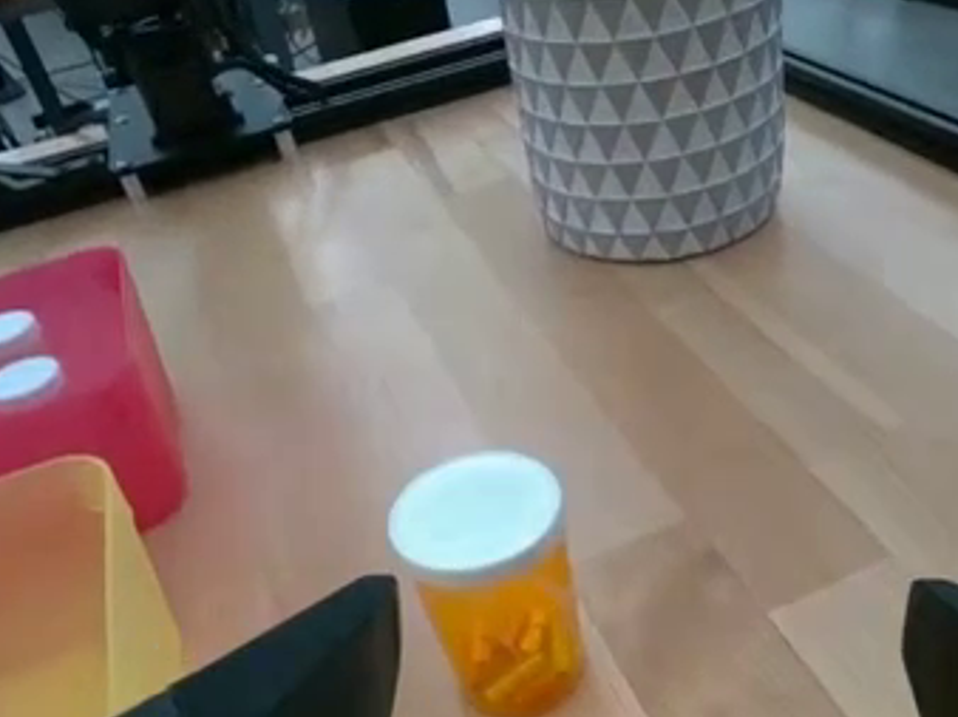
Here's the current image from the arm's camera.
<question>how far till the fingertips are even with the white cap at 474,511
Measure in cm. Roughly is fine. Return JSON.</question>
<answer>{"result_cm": 12}</answer>
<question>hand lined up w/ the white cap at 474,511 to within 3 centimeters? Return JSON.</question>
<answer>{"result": false}</answer>
